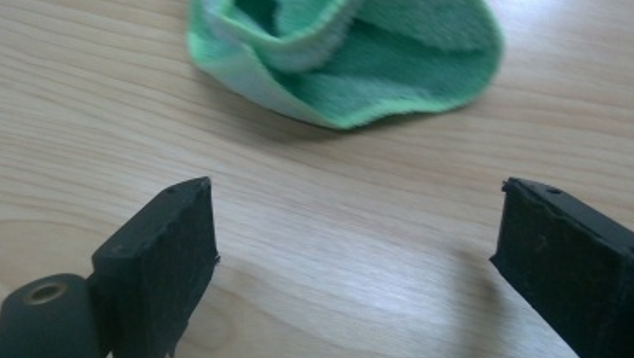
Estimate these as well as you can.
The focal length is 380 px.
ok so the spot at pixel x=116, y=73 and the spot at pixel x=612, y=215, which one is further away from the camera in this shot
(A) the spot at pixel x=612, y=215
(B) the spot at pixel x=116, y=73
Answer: (B) the spot at pixel x=116, y=73
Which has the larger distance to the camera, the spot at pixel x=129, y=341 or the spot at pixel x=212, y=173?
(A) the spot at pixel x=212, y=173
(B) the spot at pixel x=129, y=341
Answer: (A) the spot at pixel x=212, y=173
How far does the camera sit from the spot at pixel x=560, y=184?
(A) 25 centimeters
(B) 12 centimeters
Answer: (B) 12 centimeters
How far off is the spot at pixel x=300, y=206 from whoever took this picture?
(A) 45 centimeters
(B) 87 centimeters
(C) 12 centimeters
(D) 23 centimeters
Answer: (C) 12 centimeters
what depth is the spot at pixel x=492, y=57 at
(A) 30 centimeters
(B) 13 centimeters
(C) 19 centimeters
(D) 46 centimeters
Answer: (B) 13 centimeters
